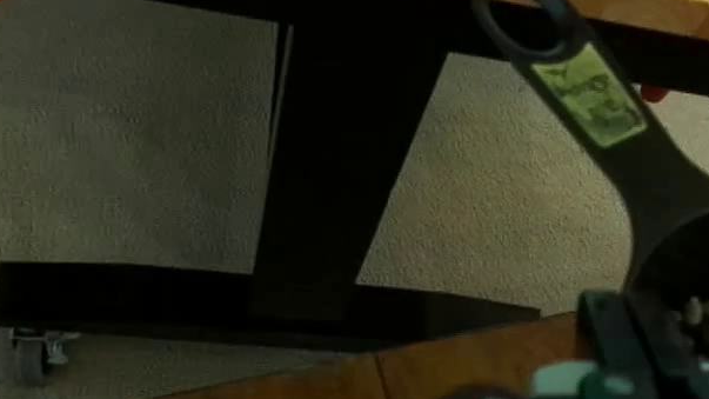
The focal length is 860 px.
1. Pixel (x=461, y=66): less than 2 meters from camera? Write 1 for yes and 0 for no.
1
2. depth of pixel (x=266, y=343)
1.00 meters
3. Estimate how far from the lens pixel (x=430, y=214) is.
1.21 meters
